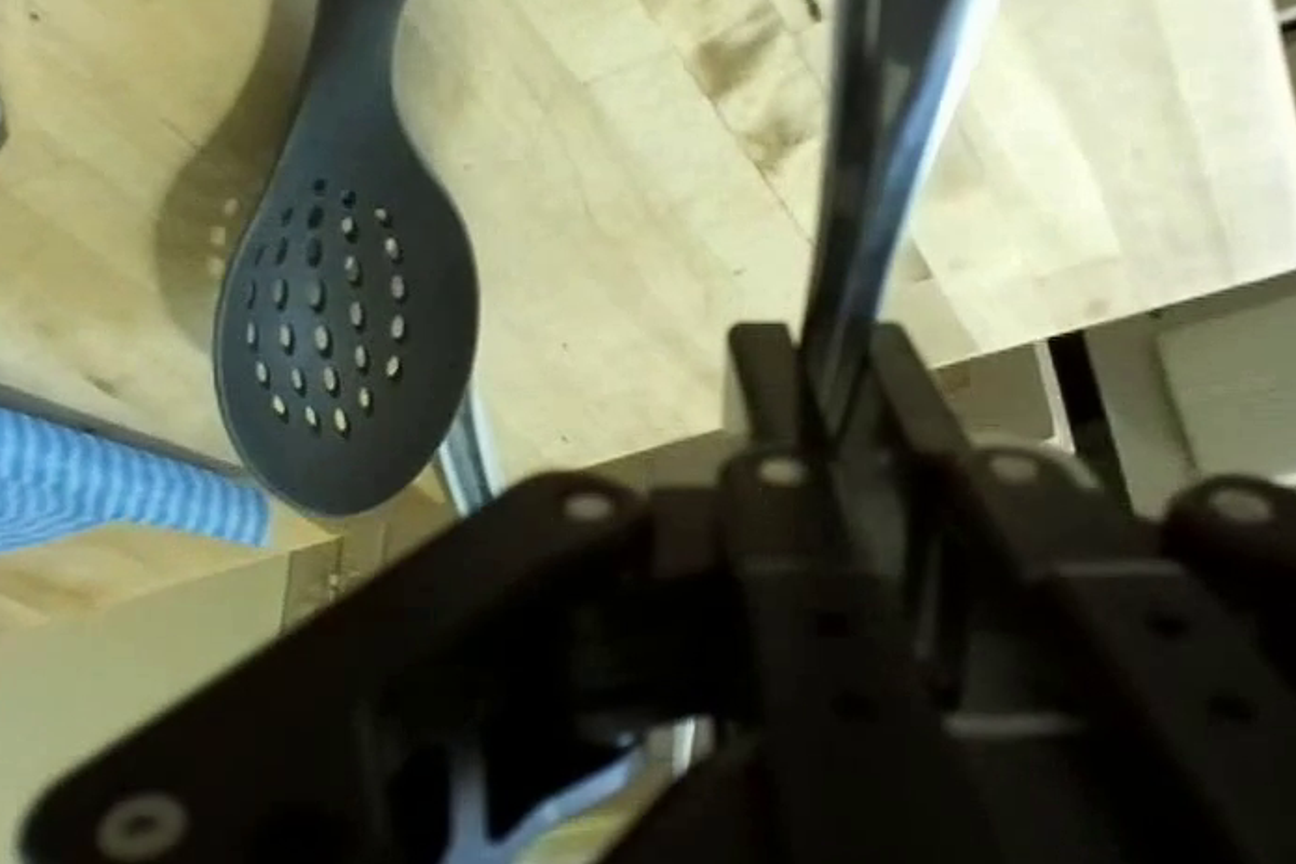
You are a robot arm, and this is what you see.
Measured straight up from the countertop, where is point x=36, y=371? 0 cm.
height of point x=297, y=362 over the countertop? 3 cm.
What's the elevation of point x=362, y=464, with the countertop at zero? 4 cm.
